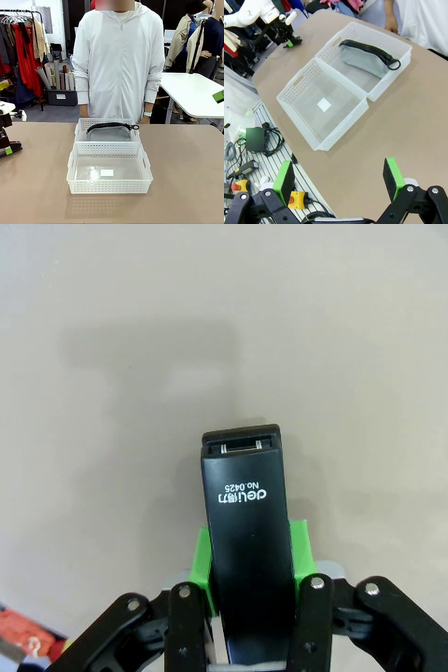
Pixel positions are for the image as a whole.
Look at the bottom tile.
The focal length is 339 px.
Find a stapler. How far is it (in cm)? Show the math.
Pixel: (247, 542)
Edges: (211, 548), (289, 541)
Span in the image = sqrt((289 - 211)**2 + (548 - 541)**2) = 78 px
Actual span ~ 2.7 cm
Distance = focal length * actual span / span in the image = 339 * 2.7 / 78 = 11.7 cm
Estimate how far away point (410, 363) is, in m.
0.15
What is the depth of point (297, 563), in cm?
11.7
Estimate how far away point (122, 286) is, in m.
0.13
